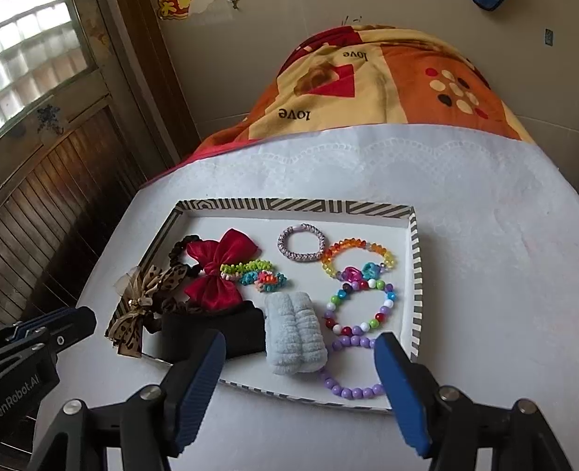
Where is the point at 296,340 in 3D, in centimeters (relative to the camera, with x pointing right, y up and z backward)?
(0.6, -8.6, -22.3)

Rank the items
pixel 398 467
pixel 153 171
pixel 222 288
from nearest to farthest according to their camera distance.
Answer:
pixel 398 467
pixel 222 288
pixel 153 171

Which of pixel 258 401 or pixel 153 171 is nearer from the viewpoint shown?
pixel 258 401

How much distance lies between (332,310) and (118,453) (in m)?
0.29

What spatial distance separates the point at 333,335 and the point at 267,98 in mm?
501

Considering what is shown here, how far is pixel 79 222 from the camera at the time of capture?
0.47m

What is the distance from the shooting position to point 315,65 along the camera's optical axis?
1.726ft

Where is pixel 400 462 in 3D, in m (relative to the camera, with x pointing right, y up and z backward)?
(0.092, -0.185, -0.167)

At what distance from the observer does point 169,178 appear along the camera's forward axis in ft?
1.58

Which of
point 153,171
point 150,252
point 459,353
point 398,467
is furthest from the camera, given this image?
point 153,171

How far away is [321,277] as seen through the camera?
1.025ft

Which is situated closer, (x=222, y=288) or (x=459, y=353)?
(x=459, y=353)

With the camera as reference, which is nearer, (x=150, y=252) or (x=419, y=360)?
(x=419, y=360)

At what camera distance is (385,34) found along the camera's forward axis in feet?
1.63

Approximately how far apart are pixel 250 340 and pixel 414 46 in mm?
653

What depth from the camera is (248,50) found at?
0.61 metres

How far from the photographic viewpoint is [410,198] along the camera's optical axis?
0.36 m

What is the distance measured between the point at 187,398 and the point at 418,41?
2.338 ft

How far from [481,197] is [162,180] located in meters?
0.53

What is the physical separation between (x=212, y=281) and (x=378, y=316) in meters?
0.18

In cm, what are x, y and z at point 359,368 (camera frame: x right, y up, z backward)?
(6.4, -12.0, -23.5)

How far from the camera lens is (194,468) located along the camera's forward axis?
18.8 centimetres

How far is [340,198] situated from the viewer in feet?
1.23
